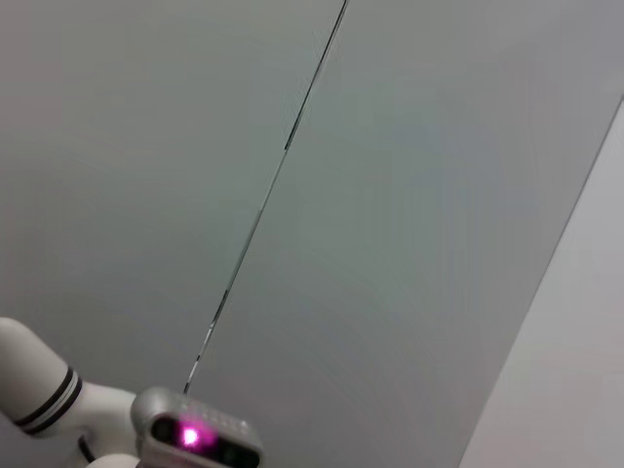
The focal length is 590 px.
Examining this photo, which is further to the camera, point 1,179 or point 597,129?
point 597,129

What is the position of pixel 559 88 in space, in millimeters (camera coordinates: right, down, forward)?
(333, -204, 826)

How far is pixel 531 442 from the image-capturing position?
76.7cm

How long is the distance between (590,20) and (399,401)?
0.591 m

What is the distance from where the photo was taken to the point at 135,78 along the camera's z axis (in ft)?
2.313

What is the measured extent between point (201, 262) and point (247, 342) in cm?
12.2

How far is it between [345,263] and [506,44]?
0.365m

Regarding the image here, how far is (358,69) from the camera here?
75.6 centimetres

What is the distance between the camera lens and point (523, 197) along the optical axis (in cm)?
84.0

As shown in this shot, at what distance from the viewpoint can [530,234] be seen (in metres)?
0.852

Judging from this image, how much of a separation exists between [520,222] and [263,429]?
1.502ft

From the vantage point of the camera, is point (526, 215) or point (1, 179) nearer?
point (1, 179)

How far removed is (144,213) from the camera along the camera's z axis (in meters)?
0.727

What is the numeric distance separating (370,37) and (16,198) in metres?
0.471

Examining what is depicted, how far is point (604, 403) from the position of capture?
69.1 cm

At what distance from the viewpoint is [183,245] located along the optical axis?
0.742 metres

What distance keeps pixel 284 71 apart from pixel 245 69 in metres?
0.048

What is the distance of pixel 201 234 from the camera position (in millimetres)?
744

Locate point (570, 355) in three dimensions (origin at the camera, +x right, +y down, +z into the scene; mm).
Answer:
(326, 155, 770)

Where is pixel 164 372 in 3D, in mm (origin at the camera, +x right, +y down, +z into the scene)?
(-196, 175, 755)
